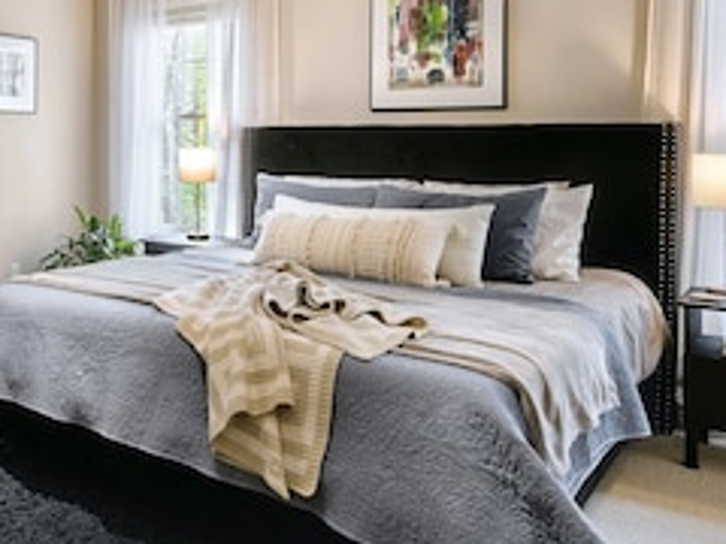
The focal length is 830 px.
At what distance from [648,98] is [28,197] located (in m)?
3.56

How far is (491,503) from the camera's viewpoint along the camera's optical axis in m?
2.07

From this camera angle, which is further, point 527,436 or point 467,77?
point 467,77

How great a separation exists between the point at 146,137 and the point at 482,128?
2.19m

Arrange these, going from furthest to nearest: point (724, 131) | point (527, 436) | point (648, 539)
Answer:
point (724, 131), point (648, 539), point (527, 436)

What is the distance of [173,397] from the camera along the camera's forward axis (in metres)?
2.48

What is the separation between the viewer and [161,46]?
5195 mm

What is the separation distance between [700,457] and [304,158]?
2232 millimetres

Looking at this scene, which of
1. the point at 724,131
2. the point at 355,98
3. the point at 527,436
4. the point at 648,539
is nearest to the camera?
the point at 527,436

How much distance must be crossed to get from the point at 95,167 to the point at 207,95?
3.61 ft

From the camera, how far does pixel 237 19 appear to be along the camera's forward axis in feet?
16.0

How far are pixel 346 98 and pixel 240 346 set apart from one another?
2.66 meters

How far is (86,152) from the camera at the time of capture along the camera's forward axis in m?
5.57

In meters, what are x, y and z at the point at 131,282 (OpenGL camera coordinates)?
(-0.87, -0.04, -3.02)

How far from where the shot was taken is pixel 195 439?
95.9 inches

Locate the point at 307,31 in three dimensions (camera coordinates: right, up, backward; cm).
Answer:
(-34, 140, -480)

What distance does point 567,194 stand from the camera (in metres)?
4.02

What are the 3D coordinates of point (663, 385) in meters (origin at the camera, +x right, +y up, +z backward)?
(1.18, -0.44, -4.06)

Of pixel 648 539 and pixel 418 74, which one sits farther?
pixel 418 74

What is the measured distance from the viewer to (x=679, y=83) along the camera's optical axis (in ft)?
13.2

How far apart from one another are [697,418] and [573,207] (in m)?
0.93

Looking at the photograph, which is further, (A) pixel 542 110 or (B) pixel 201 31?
(B) pixel 201 31

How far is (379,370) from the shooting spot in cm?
227
